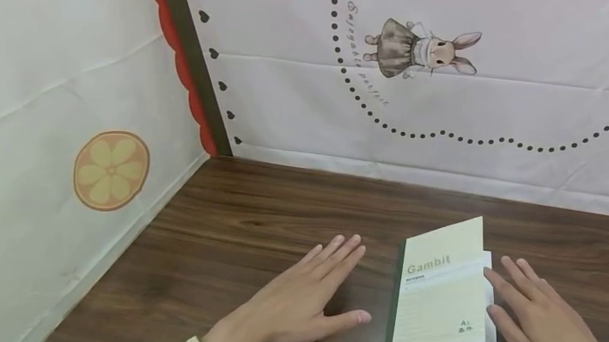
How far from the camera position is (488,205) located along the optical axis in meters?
0.69

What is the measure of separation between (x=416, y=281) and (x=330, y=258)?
0.14 m

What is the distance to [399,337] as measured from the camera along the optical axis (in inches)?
19.61

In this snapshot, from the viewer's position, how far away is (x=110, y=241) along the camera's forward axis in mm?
671

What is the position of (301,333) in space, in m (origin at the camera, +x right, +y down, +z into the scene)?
(-0.003, 0.189, 0.424)

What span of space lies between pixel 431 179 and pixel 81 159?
537 mm

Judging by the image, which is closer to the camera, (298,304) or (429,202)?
(298,304)

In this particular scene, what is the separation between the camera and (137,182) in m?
0.70

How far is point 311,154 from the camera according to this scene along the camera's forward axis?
79.6 cm

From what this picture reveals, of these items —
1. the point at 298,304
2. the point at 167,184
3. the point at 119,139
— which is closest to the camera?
the point at 298,304

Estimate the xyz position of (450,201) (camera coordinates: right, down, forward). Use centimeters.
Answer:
(26.5, 6.2, 70.6)

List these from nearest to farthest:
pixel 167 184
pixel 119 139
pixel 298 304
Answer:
pixel 298 304
pixel 119 139
pixel 167 184

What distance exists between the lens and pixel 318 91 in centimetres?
69.6

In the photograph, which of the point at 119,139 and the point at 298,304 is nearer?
the point at 298,304

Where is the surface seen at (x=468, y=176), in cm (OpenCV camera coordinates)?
(29.8, 1.0, 70.2)

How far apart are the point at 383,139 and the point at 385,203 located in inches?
5.00

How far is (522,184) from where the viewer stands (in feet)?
2.20

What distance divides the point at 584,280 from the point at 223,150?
702 mm

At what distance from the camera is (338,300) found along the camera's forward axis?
0.56 m

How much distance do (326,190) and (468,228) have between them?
0.30 m

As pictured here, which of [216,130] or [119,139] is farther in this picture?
[216,130]

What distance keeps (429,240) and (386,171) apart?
212 mm

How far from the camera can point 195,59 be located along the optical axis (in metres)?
0.73
